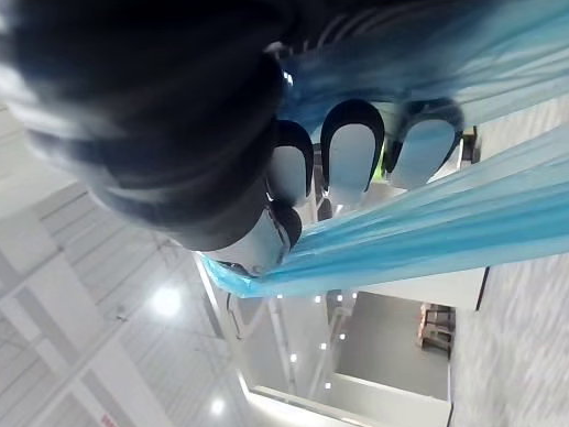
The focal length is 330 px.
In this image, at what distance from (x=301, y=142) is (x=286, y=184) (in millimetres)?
12

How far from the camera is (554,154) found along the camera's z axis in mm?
108

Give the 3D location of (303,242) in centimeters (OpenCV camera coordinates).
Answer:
(0.7, 1.1, 12.1)

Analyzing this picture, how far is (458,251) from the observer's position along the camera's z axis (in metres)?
0.114

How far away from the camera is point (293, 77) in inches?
2.95

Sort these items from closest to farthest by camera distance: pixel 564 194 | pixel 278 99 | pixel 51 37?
pixel 51 37 → pixel 278 99 → pixel 564 194

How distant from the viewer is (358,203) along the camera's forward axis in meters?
0.107

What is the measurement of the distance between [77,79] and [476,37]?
0.069m

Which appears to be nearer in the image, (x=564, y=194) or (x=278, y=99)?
(x=278, y=99)

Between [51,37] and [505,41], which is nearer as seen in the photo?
[51,37]

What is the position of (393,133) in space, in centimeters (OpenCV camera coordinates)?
(2.8, -2.1, 8.6)

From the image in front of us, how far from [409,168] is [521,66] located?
0.160ft

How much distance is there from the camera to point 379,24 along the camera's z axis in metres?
0.066

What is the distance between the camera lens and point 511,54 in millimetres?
65

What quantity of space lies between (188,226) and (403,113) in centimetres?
5.8

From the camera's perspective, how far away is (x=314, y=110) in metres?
0.081

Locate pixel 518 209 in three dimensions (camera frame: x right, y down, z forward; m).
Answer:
(0.077, -0.001, 0.107)

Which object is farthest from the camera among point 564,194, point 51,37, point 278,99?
point 564,194

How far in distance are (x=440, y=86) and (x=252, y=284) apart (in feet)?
0.253

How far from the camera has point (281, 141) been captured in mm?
78

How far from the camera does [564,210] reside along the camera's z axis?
0.334 ft

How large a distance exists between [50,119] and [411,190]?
0.115m

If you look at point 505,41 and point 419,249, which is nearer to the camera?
point 505,41
